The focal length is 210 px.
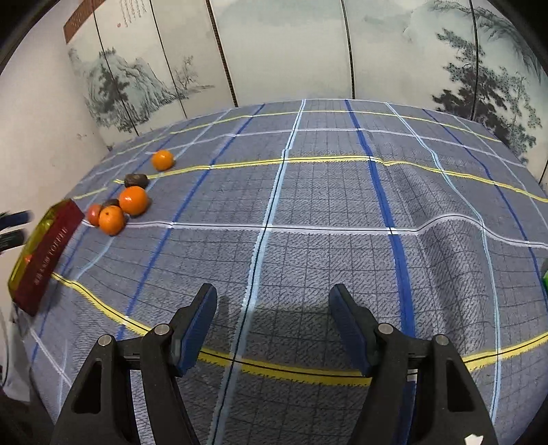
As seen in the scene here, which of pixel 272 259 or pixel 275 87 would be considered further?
pixel 275 87

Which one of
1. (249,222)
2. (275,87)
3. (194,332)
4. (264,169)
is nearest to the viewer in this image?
(194,332)

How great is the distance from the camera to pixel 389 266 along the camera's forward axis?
128 mm

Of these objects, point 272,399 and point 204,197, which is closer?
point 272,399

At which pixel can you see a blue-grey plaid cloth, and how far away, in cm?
(325, 205), 18.2 cm

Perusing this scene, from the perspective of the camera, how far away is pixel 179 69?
0.799 meters

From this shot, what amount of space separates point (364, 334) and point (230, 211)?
0.163m

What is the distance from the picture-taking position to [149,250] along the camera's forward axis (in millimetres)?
185

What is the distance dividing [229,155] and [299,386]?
287mm

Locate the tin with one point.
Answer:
[48,253]

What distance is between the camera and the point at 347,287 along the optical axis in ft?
0.418

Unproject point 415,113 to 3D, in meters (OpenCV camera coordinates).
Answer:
(0.324, -0.267, 0.338)

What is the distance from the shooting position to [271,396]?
0.090 meters

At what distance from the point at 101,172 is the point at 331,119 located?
624 millimetres

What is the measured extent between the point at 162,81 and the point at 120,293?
1.323 meters

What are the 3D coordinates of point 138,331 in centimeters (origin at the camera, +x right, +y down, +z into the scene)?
(-10.6, 7.9, 12.6)

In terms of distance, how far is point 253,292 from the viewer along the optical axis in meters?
0.138

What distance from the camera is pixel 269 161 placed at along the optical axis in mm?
254

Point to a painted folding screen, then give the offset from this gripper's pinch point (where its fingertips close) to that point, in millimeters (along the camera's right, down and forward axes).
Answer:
[281,51], offset (30, -715, 449)

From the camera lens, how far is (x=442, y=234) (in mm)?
118
